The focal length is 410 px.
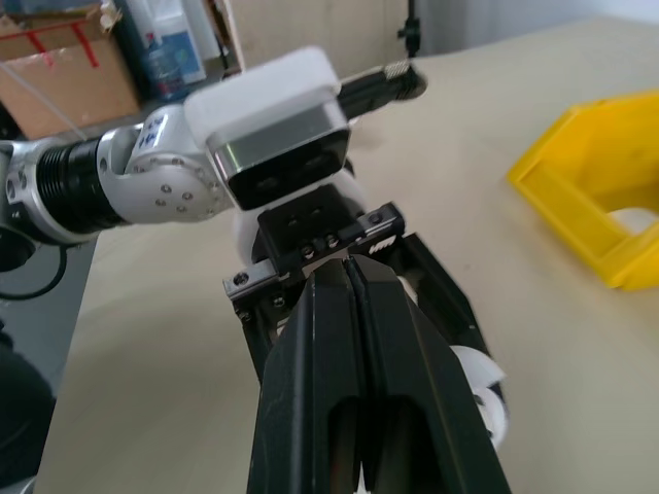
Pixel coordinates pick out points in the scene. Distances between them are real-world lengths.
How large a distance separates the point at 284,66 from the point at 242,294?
8.0cm

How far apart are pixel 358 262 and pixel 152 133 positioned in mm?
183

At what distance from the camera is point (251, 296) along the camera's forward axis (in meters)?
0.15

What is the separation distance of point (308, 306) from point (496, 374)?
0.275 ft

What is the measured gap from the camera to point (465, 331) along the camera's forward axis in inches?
5.45

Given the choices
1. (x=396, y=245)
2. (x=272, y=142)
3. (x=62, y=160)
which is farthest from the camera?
(x=62, y=160)

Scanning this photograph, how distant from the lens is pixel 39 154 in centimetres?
23.7

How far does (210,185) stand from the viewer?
8.82 inches

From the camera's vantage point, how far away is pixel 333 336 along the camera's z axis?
0.06 metres

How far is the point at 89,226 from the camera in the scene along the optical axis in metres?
0.25

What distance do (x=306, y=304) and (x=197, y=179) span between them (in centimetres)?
16.9

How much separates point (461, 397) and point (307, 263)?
9.7cm

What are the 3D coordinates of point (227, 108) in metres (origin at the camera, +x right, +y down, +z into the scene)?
(-0.028, -0.041, 0.118)

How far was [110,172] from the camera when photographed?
8.91 inches

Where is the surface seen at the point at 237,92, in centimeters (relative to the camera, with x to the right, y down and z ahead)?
(-2.6, -4.7, 12.0)

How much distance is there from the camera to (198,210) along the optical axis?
0.24 m

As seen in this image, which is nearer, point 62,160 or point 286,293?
point 286,293

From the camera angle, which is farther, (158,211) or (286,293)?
(158,211)

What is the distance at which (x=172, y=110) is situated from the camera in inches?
8.95

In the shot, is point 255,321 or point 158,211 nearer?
point 255,321

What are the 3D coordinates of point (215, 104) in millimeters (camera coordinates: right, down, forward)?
(-32, -43, 119)

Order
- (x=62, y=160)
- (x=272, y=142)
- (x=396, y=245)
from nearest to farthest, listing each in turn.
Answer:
(x=272, y=142) → (x=396, y=245) → (x=62, y=160)

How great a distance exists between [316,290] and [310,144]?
6.4 cm
